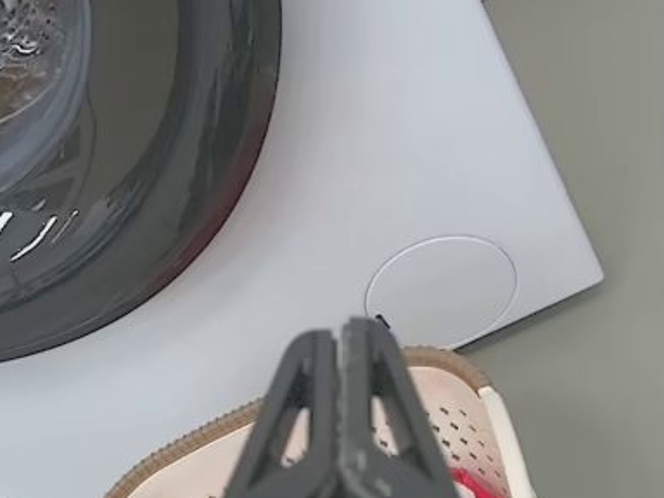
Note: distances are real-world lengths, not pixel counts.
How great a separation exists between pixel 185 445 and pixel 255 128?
0.23 m

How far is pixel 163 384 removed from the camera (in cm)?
66.5

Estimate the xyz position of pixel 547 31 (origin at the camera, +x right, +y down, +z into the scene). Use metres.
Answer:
(0.246, -0.247, 0.980)

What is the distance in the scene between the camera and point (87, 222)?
0.52 meters

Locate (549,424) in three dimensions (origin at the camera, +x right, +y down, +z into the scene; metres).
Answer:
(0.155, 0.126, 0.605)

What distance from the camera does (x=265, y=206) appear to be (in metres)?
0.57

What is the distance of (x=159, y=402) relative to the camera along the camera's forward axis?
67.5 centimetres

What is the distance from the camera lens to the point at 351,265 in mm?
616

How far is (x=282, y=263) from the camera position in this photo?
60.4 cm

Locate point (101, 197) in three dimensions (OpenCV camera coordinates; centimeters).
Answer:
(-13.9, -3.0, 51.3)

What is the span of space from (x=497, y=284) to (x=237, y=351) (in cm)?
20.5

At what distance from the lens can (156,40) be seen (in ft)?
1.51

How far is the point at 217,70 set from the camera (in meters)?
0.47

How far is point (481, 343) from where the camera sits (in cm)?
69.0

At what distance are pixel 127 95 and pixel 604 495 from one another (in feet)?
1.27

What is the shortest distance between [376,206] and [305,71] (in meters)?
0.11
